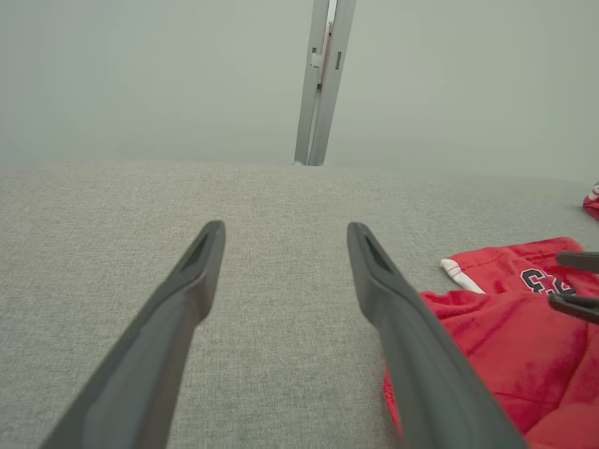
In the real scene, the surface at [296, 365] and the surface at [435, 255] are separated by 17.7 cm, point to point.
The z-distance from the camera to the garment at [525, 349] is 20.5 cm.
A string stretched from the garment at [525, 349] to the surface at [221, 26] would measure 67.7 cm.
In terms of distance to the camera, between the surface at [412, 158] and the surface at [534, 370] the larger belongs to the surface at [412, 158].
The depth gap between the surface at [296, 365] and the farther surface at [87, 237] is 6.1 cm.
